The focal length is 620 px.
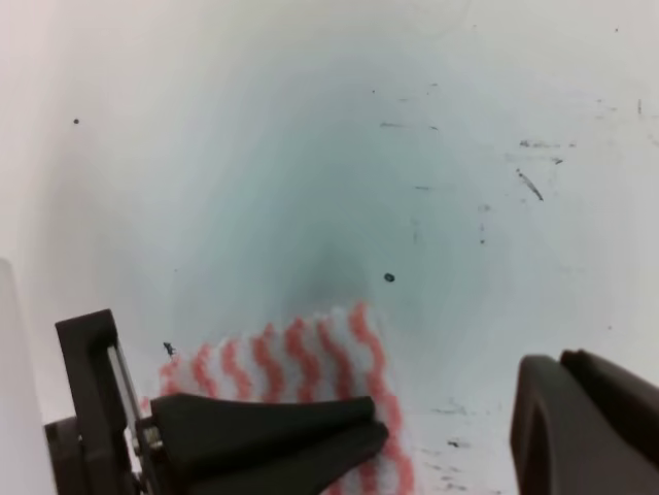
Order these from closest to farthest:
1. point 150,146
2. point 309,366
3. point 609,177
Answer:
point 609,177 < point 309,366 < point 150,146

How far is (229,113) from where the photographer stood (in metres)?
0.27

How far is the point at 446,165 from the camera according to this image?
232 mm

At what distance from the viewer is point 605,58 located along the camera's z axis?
217mm

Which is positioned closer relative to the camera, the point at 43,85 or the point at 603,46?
the point at 603,46

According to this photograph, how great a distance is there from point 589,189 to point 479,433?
92 millimetres

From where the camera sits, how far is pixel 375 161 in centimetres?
24.2

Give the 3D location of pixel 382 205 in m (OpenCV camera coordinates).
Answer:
(0.025, -0.023, 0.240)

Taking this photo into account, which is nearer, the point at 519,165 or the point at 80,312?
the point at 519,165

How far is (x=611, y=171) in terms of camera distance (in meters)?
0.21

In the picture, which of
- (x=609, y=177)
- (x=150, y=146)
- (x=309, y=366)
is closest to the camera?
(x=609, y=177)

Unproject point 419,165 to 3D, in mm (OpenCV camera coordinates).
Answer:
(38, -37, 236)

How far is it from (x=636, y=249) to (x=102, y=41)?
244mm

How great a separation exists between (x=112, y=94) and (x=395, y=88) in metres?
0.13

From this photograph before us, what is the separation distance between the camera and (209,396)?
25.8 centimetres

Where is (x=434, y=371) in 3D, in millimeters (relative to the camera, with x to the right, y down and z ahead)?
(42, 39, 227)

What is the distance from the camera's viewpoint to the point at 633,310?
207mm

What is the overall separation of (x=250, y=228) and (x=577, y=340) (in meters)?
0.13

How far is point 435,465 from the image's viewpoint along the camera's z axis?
0.733 ft

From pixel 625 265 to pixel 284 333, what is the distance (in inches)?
4.91

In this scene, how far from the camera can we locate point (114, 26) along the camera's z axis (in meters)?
0.29

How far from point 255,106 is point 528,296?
0.437ft

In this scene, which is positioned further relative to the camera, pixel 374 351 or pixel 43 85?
pixel 43 85
